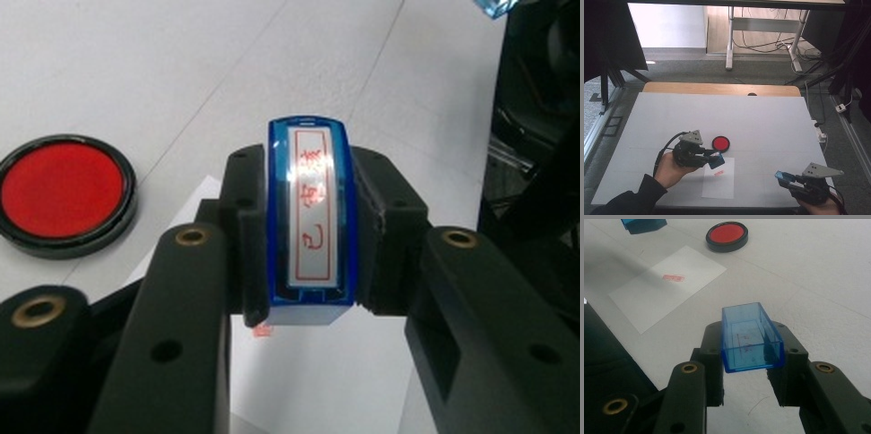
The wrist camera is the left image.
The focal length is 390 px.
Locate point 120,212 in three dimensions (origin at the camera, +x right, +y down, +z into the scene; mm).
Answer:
(-85, -2, 193)

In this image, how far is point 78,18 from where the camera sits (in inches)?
10.57

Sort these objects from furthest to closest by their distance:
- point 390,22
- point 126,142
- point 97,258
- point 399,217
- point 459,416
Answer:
point 390,22 → point 126,142 → point 97,258 → point 399,217 → point 459,416

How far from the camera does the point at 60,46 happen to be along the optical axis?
25.2cm

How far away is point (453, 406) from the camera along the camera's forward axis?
6.8cm

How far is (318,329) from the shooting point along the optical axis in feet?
0.666

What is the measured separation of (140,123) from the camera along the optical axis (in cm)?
23.8

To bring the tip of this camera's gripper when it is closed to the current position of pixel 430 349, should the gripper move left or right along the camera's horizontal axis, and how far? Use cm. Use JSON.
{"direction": "right", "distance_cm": 2.7}

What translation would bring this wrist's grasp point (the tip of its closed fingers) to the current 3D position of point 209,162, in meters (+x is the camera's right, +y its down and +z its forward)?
(-0.050, -0.029, 0.129)

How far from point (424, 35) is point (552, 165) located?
0.567 feet

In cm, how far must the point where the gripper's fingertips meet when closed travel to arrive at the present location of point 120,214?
12.1

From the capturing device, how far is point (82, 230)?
7.25 inches

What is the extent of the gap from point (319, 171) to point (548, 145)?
0.781 metres

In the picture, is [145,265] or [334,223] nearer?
[334,223]

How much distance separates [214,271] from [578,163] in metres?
0.403

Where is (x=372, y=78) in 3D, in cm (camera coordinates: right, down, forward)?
(6.6, -11.1, 31.7)

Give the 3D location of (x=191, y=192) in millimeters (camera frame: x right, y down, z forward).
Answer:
(-57, -14, 223)

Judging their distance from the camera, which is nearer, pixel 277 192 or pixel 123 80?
pixel 277 192

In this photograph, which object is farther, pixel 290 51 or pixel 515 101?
pixel 515 101

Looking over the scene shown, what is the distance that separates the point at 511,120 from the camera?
725 mm

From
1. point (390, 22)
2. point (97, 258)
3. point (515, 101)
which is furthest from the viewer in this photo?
point (515, 101)

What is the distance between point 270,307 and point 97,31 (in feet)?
0.848

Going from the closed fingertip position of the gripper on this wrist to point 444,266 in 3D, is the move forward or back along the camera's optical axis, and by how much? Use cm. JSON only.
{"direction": "back", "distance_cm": 3.6}

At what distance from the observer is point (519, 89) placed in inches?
30.23

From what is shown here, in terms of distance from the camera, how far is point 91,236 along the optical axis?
0.184 meters

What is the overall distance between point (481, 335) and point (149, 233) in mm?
179

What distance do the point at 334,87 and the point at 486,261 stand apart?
250 mm
